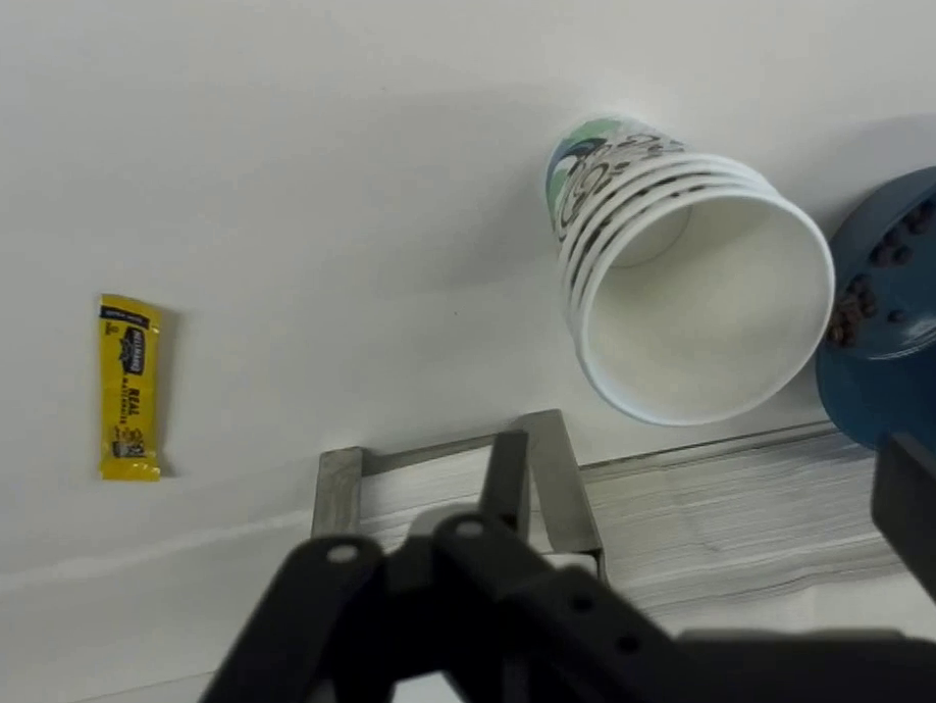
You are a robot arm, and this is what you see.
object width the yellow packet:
2.5 cm
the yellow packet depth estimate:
37.5 cm
